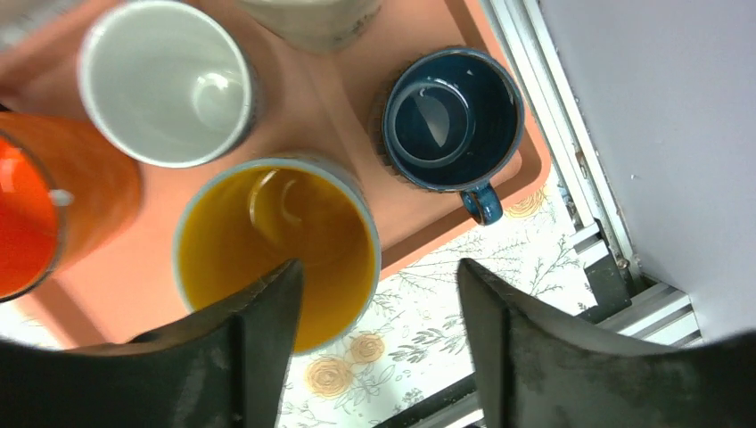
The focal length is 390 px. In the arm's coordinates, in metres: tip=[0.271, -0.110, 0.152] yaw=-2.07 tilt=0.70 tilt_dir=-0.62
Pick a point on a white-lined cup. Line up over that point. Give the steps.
White-lined cup: at (164, 80)
Where the gripper would land: (377, 258)
Error right in the image ≈ -0.109 m
Error up in the image ≈ 0.083 m
Image right, in the arm's axes = (cos(yaw), sin(yaw)) = (cos(-2.07), sin(-2.07)) = (-0.479, -0.878)
Image up, in the arm's axes = (-sin(yaw), cos(yaw)) = (0.878, -0.479)
Move = error right × image right + error up × image up = -0.109 × (-0.479, -0.878) + 0.083 × (0.878, -0.479) = (0.125, 0.056) m
New position = tip + move = (0.271, -0.110) + (0.125, 0.056) = (0.396, -0.054) m
Length of the move = √(0.125² + 0.056²) = 0.137 m
Lined up before the move (within 0.02 m)? 0.137 ≥ 0.02, so no
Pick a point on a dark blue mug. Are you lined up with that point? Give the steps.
Dark blue mug: at (450, 117)
Where the gripper would land: (377, 258)
Error right in the image ≈ 0.059 m
Error up in the image ≈ 0.065 m
Image right, in the arm's axes = (cos(yaw), sin(yaw)) = (cos(-2.07), sin(-2.07)) = (-0.479, -0.878)
Image up, in the arm's axes = (-sin(yaw), cos(yaw)) = (0.878, -0.479)
Move = error right × image right + error up × image up = 0.059 × (-0.479, -0.878) + 0.065 × (0.878, -0.479) = (0.029, -0.083) m
New position = tip + move = (0.271, -0.110) + (0.029, -0.083) = (0.300, -0.193) m
Length of the move = √(0.029² + (-0.083)²) = 0.088 m
Lined up (within 0.02 m)? 0.088 ≥ 0.02, so no
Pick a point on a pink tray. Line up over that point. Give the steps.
Pink tray: at (352, 125)
Where the gripper would land: (377, 258)
Error right in the image ≈ -0.007 m
Error up in the image ≈ 0.060 m
Image right, in the arm's axes = (cos(yaw), sin(yaw)) = (cos(-2.07), sin(-2.07)) = (-0.479, -0.878)
Image up, in the arm's axes = (-sin(yaw), cos(yaw)) = (0.878, -0.479)
Move = error right × image right + error up × image up = -0.007 × (-0.479, -0.878) + 0.060 × (0.878, -0.479) = (0.056, -0.023) m
New position = tip + move = (0.271, -0.110) + (0.056, -0.023) = (0.327, -0.133) m
Length of the move = √(0.056² + (-0.023)²) = 0.061 m
Lined up before the move (within 0.02 m)? 0.061 ≥ 0.02, so no
